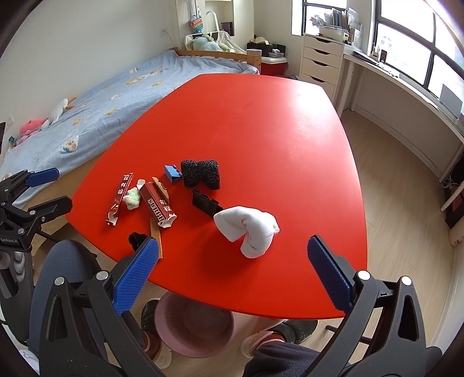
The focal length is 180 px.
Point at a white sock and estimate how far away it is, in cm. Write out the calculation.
Position in the image: (249, 229)
Edge pixels: (230, 208), (269, 246)
Span in pixels = √((269 − 230)² + (246 − 208)²) = 54 px
Real span ≈ 5.6 cm
Depth = focal length × real span ÷ span in pixels = 180 × 5.6 ÷ 54 = 18.7 cm
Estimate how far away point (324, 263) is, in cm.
8.4
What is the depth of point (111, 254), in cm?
19.0
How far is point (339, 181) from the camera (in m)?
0.25
